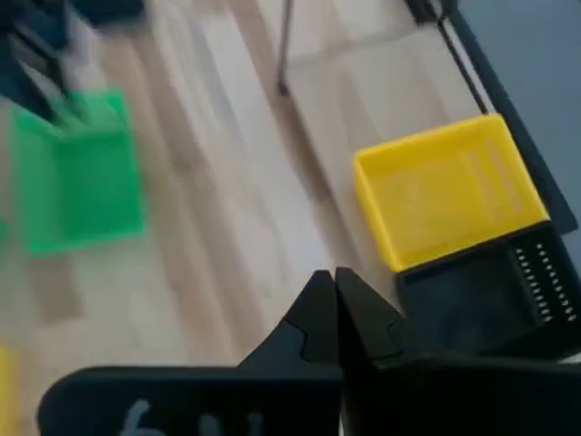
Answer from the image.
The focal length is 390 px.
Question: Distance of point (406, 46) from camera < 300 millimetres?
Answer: Nope.

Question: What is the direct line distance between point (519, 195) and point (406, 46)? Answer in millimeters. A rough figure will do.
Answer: 212

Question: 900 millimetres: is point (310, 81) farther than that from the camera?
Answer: Nope.

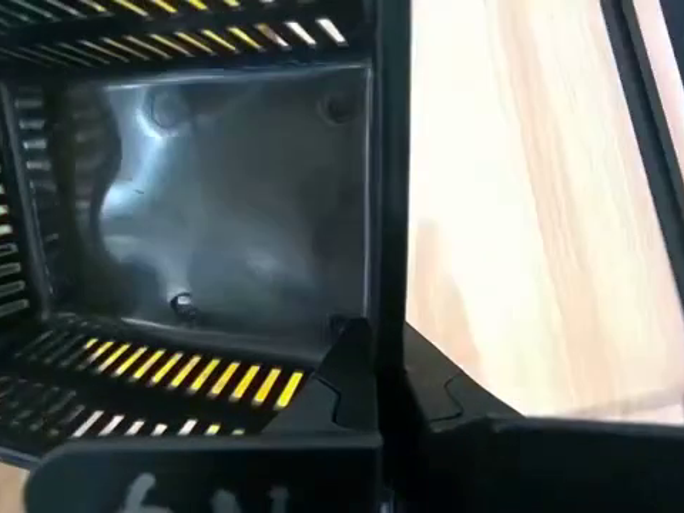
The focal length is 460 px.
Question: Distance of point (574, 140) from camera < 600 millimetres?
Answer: Yep.

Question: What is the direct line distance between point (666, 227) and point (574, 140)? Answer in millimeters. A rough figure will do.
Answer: 88

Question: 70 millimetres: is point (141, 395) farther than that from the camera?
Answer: Yep.

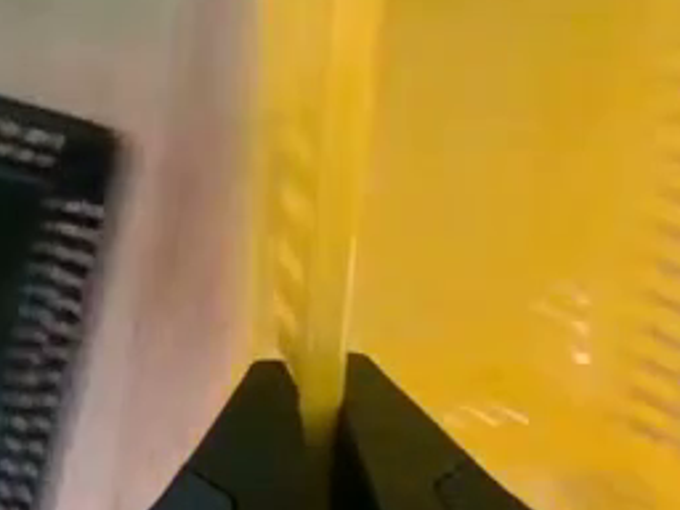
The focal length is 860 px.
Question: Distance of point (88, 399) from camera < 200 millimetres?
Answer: Nope.

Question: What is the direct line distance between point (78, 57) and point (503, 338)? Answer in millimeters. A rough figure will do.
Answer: 166

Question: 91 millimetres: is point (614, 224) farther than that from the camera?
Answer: Yep.

